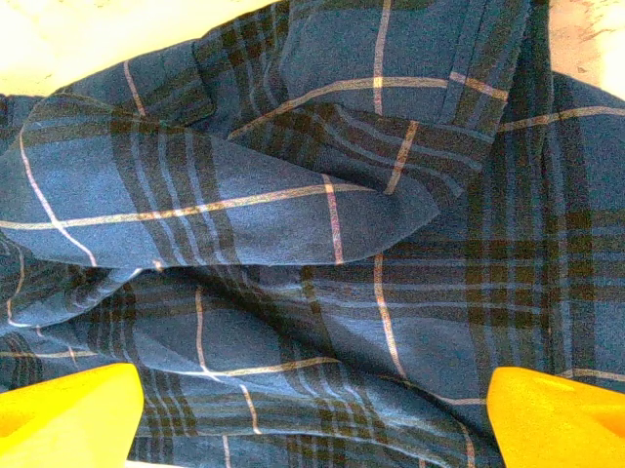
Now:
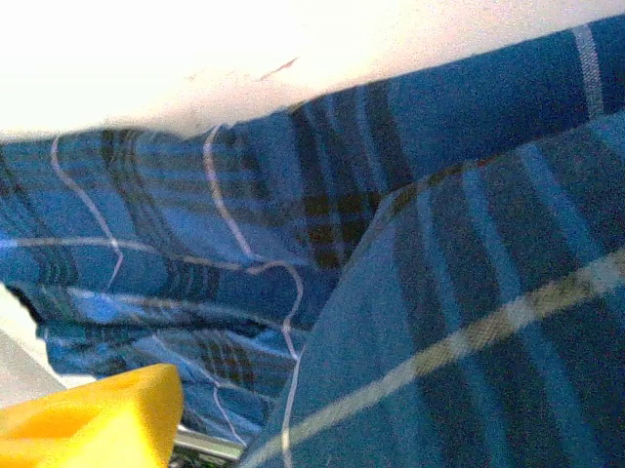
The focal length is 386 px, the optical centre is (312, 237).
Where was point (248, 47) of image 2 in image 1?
[29, 65]
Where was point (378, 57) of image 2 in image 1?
[81, 74]
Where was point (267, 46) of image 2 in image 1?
[37, 65]
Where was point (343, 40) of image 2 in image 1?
[68, 65]
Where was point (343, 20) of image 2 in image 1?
[67, 56]
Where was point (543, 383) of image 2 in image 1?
on the gripper
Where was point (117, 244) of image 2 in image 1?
out of view
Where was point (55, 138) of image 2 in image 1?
out of view
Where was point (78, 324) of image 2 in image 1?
out of view
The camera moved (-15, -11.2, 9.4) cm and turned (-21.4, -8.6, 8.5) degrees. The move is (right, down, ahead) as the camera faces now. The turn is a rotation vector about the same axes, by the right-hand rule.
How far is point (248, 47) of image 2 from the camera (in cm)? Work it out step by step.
In image 1: (29, 65)
Lens distortion: small
With the camera's turn undone = (29, 65) rotated by (21.4, 8.6, -8.5) degrees = (19, -66)
Disparity in x = 19 - 248 = -229 px
Pixels from centre = 19 - 312 = -293 px
Depth = (focal length * move right - pixels from centre * move ahead) / disparity = (386 * (-15) - (-293) * 9.4) / (-229) = (-5790 - (-2754.2)) / (-229) = -3035.8 / (-229) = 13.3 cm
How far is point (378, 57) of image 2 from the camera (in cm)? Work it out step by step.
In image 1: (81, 74)
Lens distortion: small
With the camera's turn undone = (81, 74) rotated by (21.4, 8.6, -8.5) degrees = (74, -68)
Disparity in x = 74 - 378 = -304 px
Pixels from centre = 74 - 312 = -238 px
Depth = (focal length * move right - pixels from centre * move ahead) / disparity = (386 * (-15) - (-238) * 9.4) / (-304) = (-5790 - (-2237.2)) / (-304) = -3552.8 / (-304) = 11.7 cm
